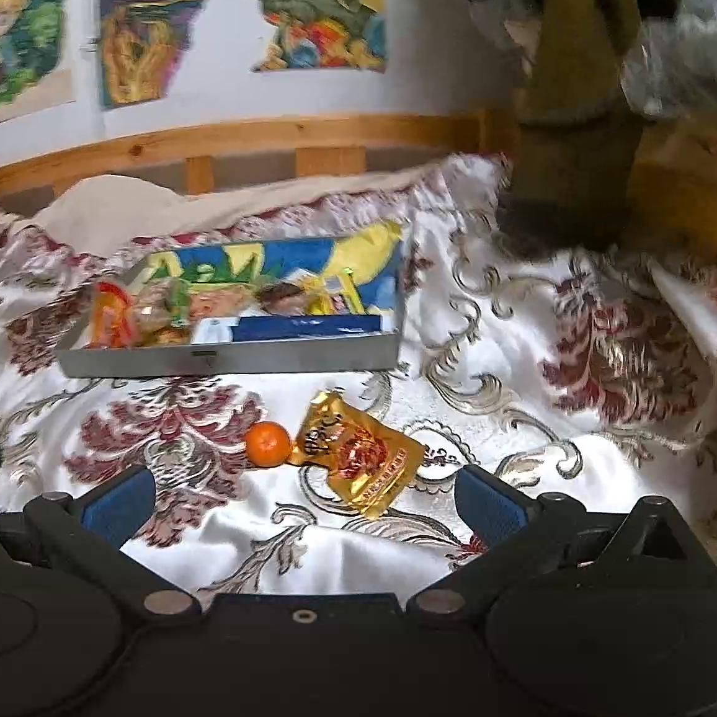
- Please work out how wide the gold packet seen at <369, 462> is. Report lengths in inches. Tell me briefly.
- Just about 2.2 inches.
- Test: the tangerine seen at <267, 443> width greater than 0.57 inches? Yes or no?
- Yes
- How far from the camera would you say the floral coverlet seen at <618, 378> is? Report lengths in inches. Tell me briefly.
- Around 11.6 inches.
